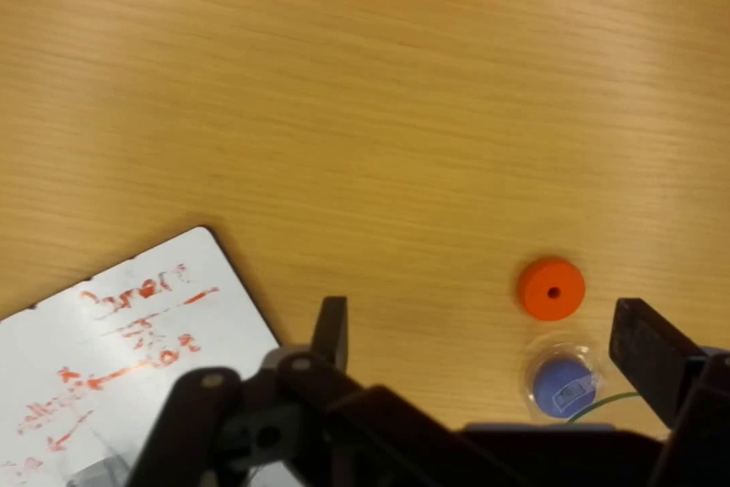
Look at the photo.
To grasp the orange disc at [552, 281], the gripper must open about 3.7 centimetres.
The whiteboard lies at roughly 28.2 centimetres from the camera.
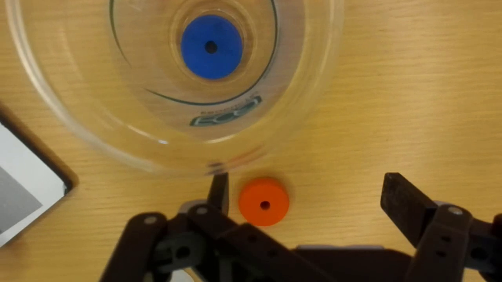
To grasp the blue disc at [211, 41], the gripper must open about 3.8 centimetres.
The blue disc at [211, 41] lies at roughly 17.9 centimetres from the camera.
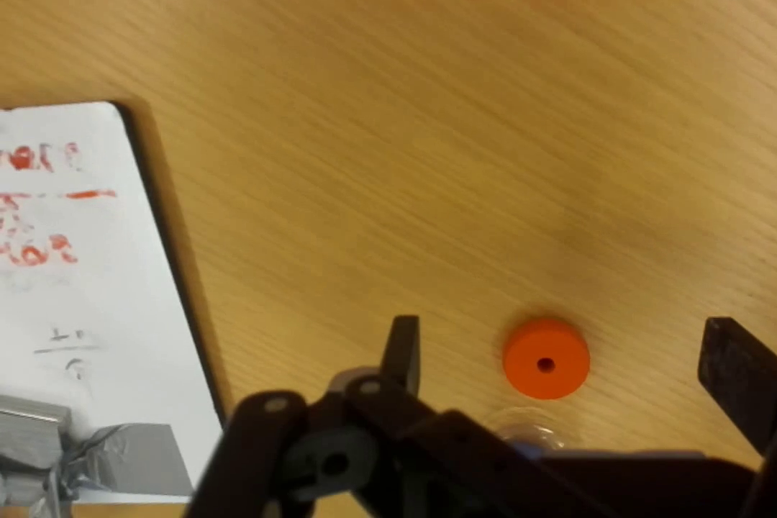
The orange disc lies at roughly 22.8 centimetres from the camera.
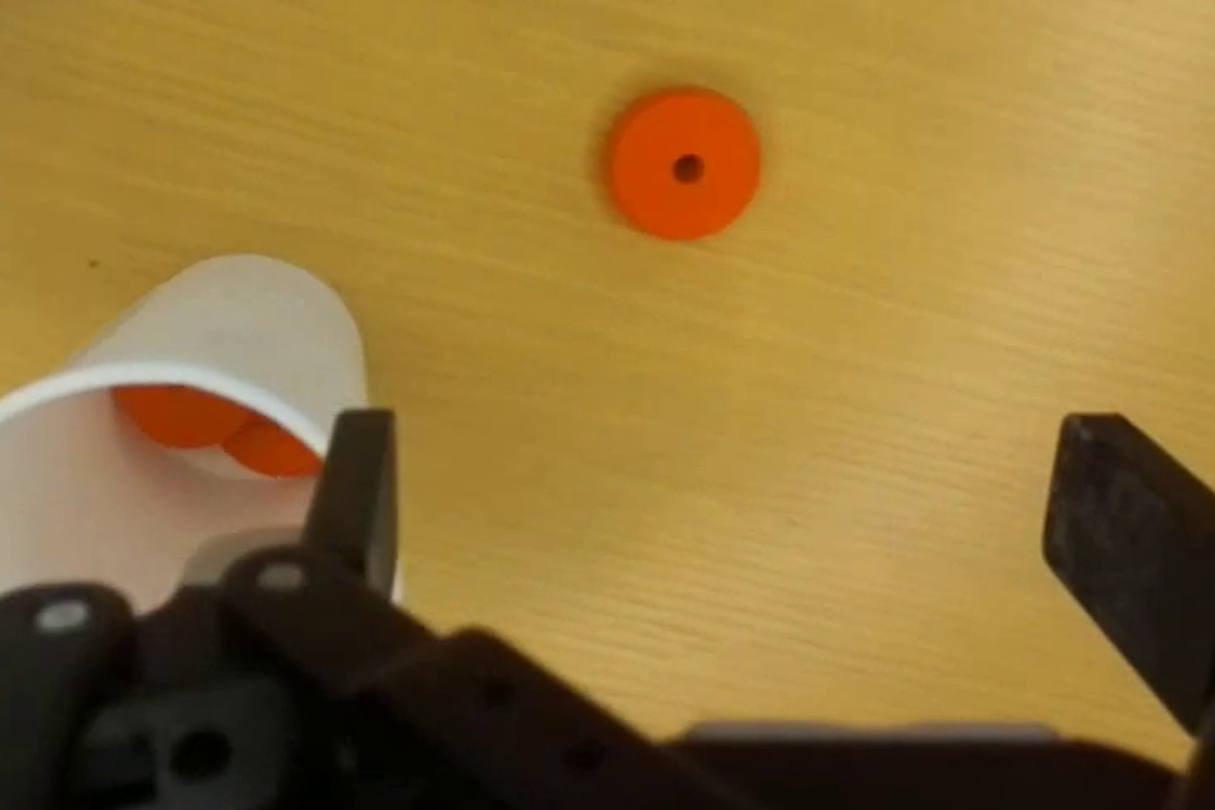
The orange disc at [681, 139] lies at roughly 29.2 centimetres from the camera.
